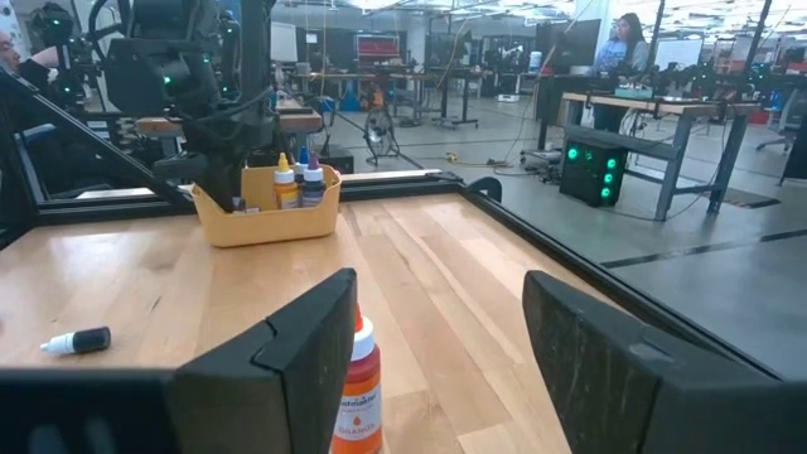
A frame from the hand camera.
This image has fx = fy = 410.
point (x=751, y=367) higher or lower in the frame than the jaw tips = lower
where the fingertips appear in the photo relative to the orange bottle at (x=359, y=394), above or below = above
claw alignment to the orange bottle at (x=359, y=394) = left 1.4 inches, down 4.9 inches
